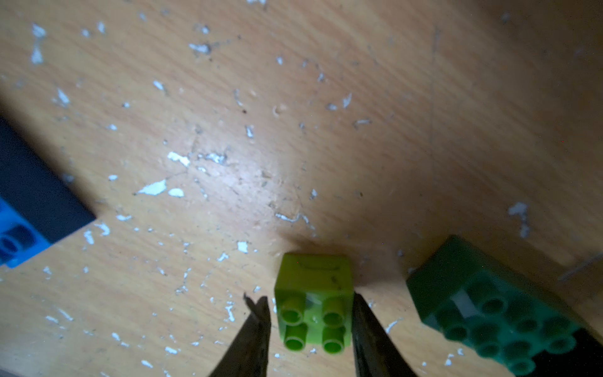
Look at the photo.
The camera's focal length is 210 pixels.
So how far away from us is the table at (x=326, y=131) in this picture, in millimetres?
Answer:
76
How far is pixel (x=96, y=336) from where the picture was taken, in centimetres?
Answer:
14.0
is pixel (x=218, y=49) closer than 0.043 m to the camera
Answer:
No.
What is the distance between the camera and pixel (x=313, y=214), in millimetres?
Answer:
90
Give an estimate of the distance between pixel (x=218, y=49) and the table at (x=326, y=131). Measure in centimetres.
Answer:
4.4
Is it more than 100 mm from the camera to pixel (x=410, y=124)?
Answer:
No.
